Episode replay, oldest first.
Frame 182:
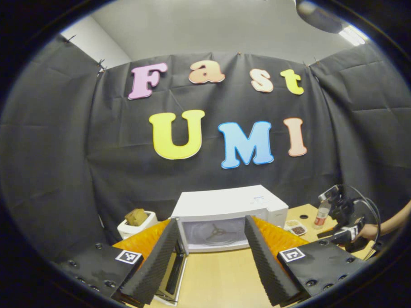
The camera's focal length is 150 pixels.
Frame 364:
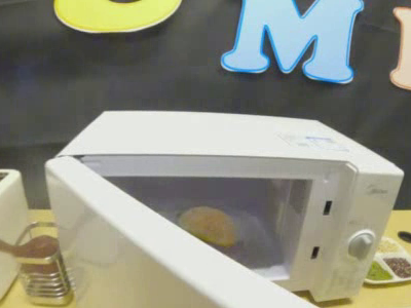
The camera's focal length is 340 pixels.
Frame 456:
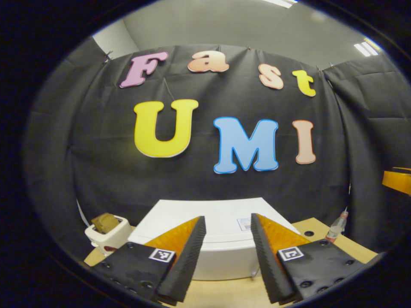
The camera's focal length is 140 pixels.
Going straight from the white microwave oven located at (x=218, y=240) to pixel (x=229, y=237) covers 2.7 cm.
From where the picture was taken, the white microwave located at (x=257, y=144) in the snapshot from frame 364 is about 43.0 cm away.
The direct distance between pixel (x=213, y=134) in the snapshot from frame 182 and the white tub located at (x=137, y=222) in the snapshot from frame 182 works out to 70.7 cm.
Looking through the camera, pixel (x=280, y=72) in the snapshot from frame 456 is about 68.4 cm away.
